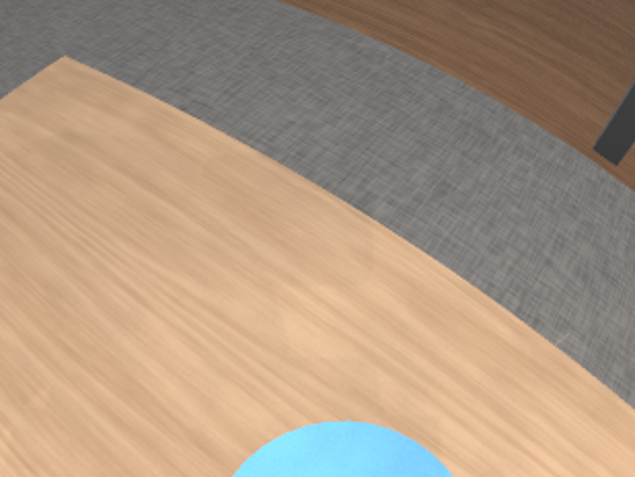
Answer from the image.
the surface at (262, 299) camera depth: 20 cm
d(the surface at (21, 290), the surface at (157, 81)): 14 cm
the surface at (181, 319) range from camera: 19 cm
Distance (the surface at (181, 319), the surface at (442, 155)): 15 cm
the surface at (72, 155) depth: 23 cm
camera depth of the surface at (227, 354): 18 cm
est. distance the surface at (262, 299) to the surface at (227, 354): 3 cm
